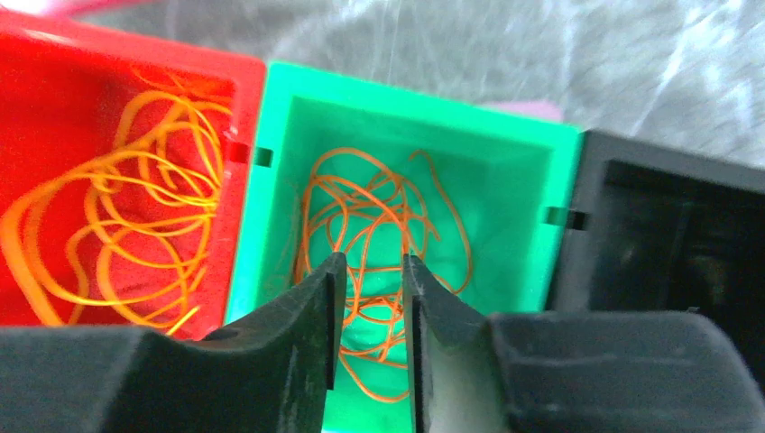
To centre the red bin @ 55,54 in the photo, should the red bin @ 55,54 be slid right or left, as seen from the camera? Answer in JSON. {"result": "right"}
For someone facing the lens head-on, which arm, right or left, could reach the red bin @ 55,54 without crossing their body? Answer in JSON. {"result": "right"}
